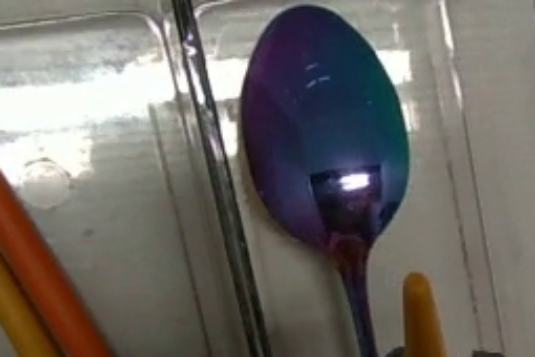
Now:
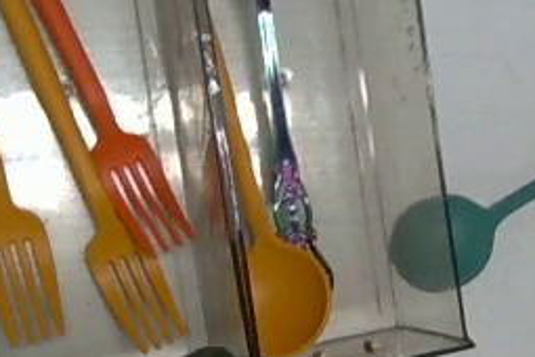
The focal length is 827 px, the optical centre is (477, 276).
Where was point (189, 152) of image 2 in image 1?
out of view
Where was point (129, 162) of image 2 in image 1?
out of view
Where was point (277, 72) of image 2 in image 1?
out of view
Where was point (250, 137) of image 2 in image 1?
out of view
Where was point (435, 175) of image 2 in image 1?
out of view
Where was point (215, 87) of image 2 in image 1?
out of view
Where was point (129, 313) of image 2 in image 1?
out of view
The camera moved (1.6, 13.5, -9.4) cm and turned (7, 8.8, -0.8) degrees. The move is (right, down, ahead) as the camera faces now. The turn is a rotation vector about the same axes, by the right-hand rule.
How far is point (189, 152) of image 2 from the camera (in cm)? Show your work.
In image 1: out of view, so can't triangulate
Depth ≈ 30.9 cm
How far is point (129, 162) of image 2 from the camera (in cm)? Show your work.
In image 1: out of view, so can't triangulate
Depth ≈ 29.8 cm
